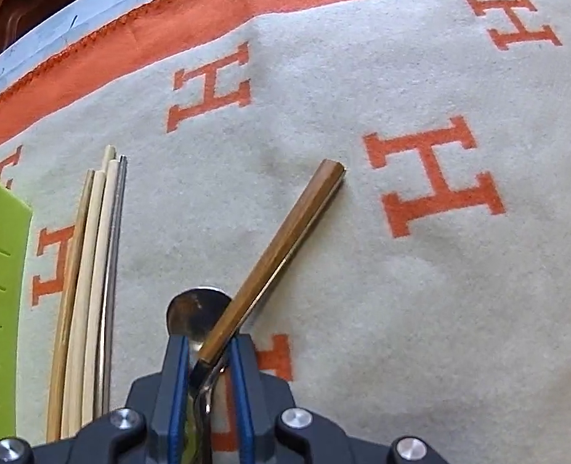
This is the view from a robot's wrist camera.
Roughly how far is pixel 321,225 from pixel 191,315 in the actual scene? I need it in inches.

My estimate is 2.2 inches.

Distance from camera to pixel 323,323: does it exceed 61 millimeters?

yes

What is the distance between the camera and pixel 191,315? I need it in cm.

Maybe 13.1 centimeters.

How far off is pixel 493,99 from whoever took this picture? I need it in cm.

That's 14.0 centimeters.

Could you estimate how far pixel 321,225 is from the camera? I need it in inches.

The depth is 5.4 inches.

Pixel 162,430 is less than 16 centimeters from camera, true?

yes

